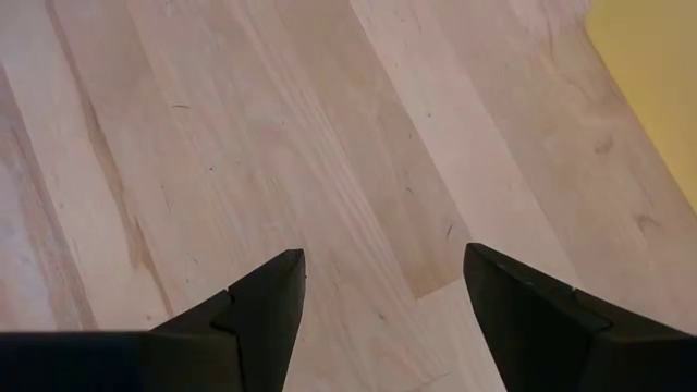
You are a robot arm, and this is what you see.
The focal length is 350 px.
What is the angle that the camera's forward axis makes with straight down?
Approximately 8 degrees.

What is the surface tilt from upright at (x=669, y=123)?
Approximately 4 degrees.

